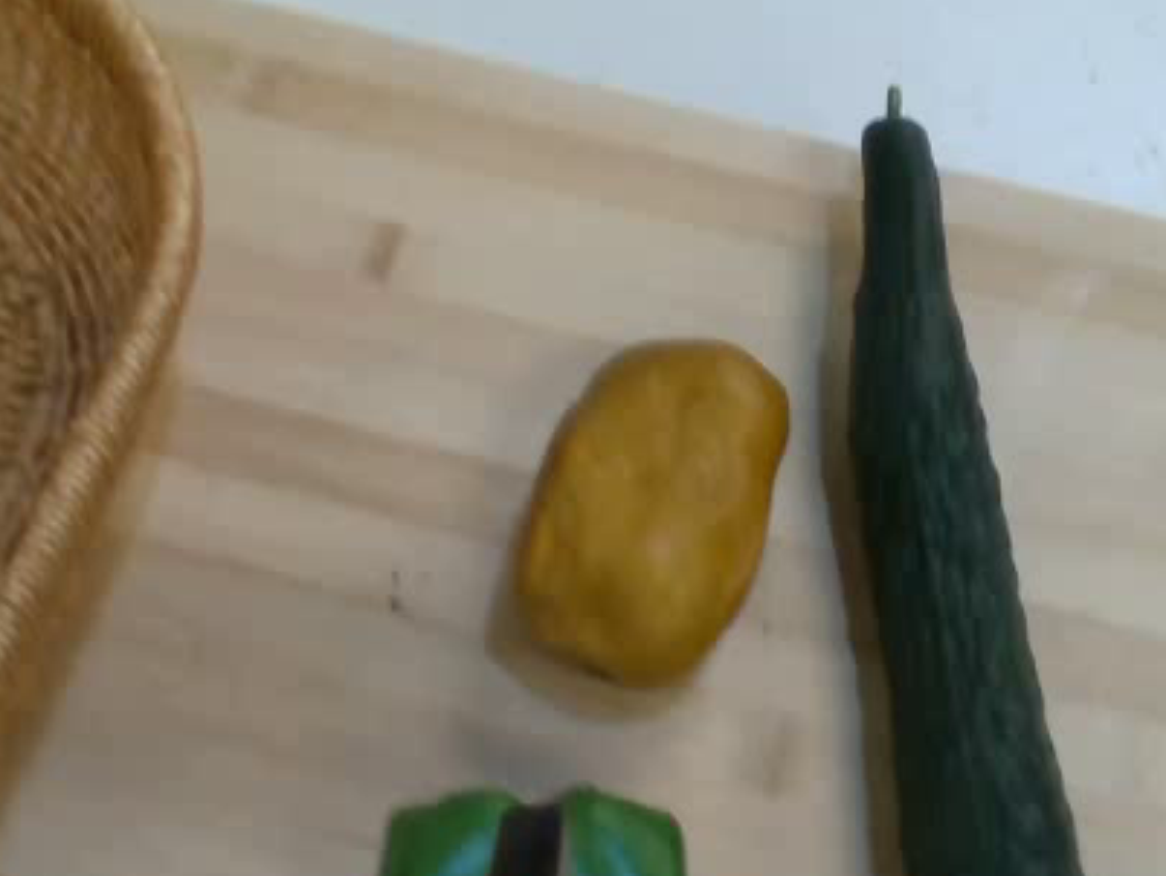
How far does the yellow vegetable extend at its longest?
a: 173 mm
b: 85 mm
b
Find the true width of the yellow vegetable.
a: 97 mm
b: 54 mm
b
what depth is the yellow vegetable at
a: 1434 mm
b: 763 mm
c: 406 mm
c
